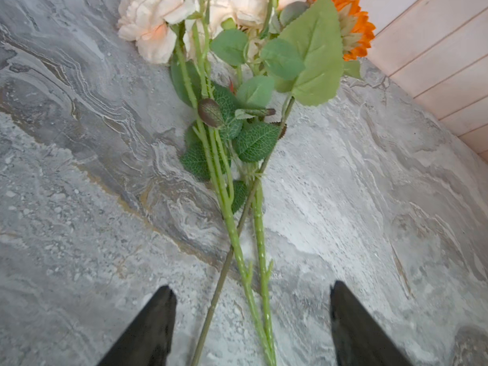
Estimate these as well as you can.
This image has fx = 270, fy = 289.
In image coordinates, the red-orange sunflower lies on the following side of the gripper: right.
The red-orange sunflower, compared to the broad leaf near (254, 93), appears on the right side in the image.
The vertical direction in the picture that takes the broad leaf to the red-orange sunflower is up.
